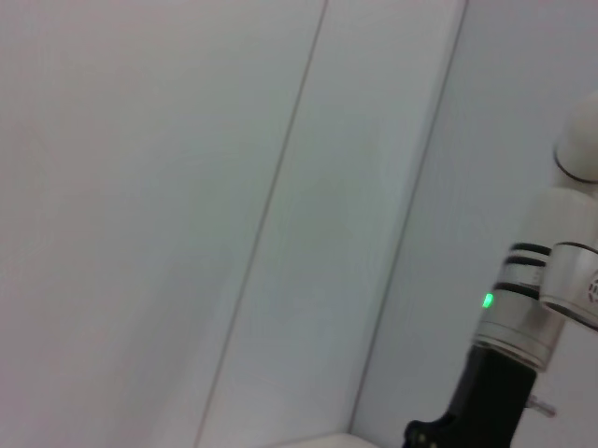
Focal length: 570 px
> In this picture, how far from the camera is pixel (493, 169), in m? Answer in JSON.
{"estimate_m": 0.942}
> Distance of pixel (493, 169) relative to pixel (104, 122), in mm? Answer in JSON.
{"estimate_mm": 680}
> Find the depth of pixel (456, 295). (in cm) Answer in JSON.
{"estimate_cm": 93.5}
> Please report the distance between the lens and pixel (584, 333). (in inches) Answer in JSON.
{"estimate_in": 32.6}
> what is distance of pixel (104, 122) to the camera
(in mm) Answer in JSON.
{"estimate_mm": 463}
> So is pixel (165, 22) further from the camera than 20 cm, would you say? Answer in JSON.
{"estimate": true}
